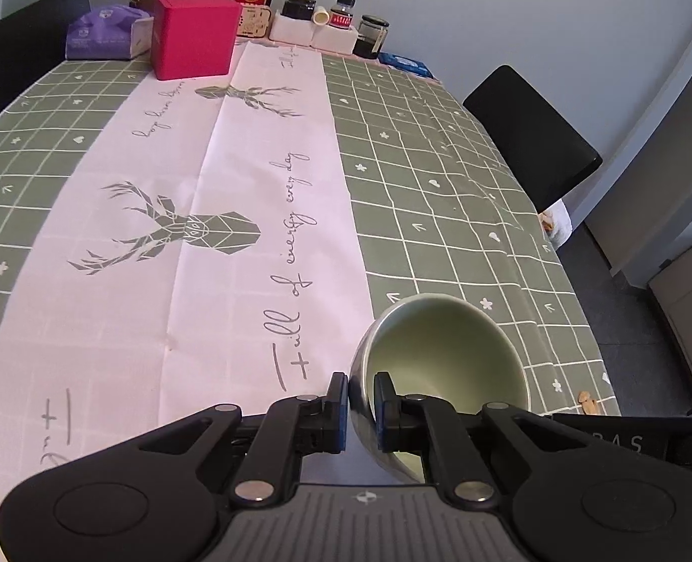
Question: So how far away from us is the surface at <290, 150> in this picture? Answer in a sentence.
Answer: The distance from the camera to the surface at <290, 150> is 41.5 cm.

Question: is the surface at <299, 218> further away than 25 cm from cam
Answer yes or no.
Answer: Yes

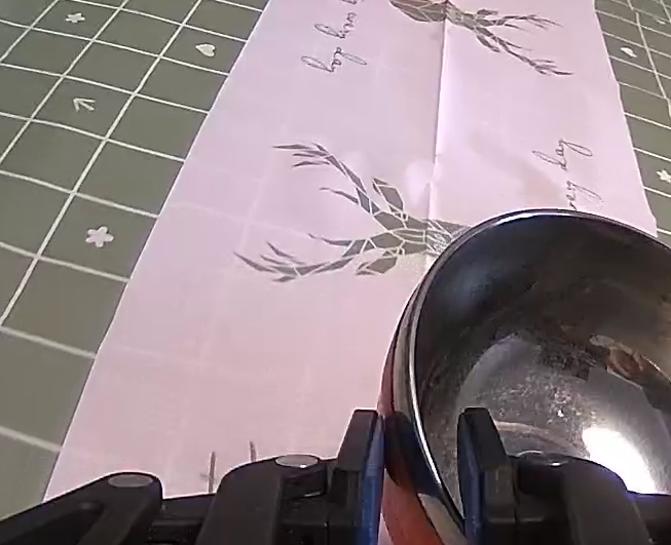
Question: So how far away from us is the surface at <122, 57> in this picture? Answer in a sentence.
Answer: The distance from the camera to the surface at <122, 57> is 48.8 cm.

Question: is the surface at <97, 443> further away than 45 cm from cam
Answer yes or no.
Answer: No

